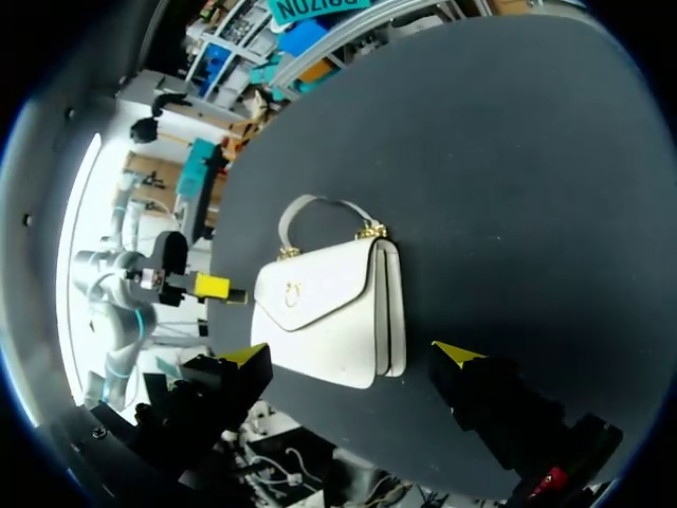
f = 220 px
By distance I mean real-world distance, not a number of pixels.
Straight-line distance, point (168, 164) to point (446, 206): 362 centimeters.
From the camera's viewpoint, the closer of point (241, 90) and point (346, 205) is point (346, 205).
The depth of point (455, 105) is 20 centimeters.
